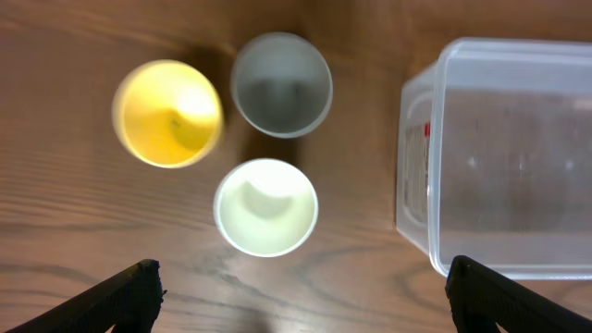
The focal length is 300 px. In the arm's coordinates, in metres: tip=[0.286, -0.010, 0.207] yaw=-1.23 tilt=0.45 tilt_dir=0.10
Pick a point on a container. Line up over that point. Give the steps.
Container: at (494, 170)
Going straight down, the gripper lands at: (277, 197)
Offset right in the picture ≈ 0.246 m
Offset up in the picture ≈ 0.029 m
Picture right, in the arm's axes = (cos(yaw), sin(yaw)) = (cos(-1.23), sin(-1.23)) = (0.334, -0.942)
Picture up, in the arm's axes = (-sin(yaw), cos(yaw)) = (0.942, 0.334)
Move = offset right × picture right + offset up × picture up = 0.246 × (0.334, -0.942) + 0.029 × (0.942, 0.334) = (0.109, -0.222) m
Target = tip + move = (0.286, -0.010) + (0.109, -0.222) = (0.395, -0.232) m
Length of the move = √(0.109² + (-0.222)²) = 0.247 m
Already lined up (within 0.02 m)? 0.247 ≥ 0.02, so no
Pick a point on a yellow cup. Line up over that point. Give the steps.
Yellow cup: at (167, 106)
Going straight down, the gripper lands at: (277, 197)
Offset right in the picture ≈ -0.105 m
Offset up in the picture ≈ 0.088 m
Picture right, in the arm's axes = (cos(yaw), sin(yaw)) = (cos(-1.23), sin(-1.23)) = (0.334, -0.942)
Picture up, in the arm's axes = (-sin(yaw), cos(yaw)) = (0.942, 0.334)
Move = offset right × picture right + offset up × picture up = -0.105 × (0.334, -0.942) + 0.088 × (0.942, 0.334) = (0.048, 0.128) m
Target = tip + move = (0.286, -0.010) + (0.048, 0.128) = (0.334, 0.118) m
Length of the move = √(0.048² + 0.128²) = 0.137 m
Already lined up (within 0.02 m)? 0.137 ≥ 0.02, so no
